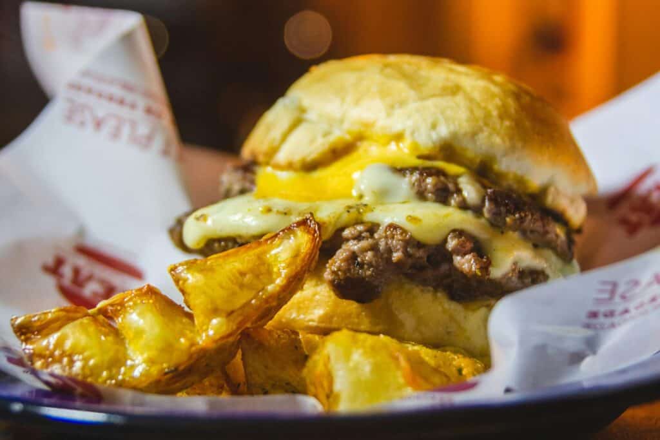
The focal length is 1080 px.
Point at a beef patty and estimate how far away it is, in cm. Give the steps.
Position in the image: (410, 256)
Endpoints: (169, 232), (572, 246)
Apparent span = √((572 − 169)² + (246 − 232)²) = 403 px
Real span ≈ 11.6 cm
Depth = focal length × real span / apparent span = 1080 × 11.6 / 403 = 31.1 cm
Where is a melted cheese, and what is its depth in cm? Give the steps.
Position in the image: (352, 213)
Endpoints: (194, 213), (574, 263)
Apparent span = √((574 − 194)² + (263 − 213)²) = 383 px
Real span ≈ 11.1 cm
Depth = focal length × real span / apparent span = 1080 × 11.1 / 383 = 31.3 cm
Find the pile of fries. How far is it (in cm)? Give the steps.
Position in the image: (232, 335)
Endpoints: (11, 322), (483, 364)
Apparent span = √((483 − 11)² + (364 − 322)²) = 474 px
Real span ≈ 11.7 cm
Depth = focal length × real span / apparent span = 1080 × 11.7 / 474 = 26.7 cm
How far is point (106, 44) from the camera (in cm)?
43.5
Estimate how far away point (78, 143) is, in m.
0.43
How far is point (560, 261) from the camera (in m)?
0.33
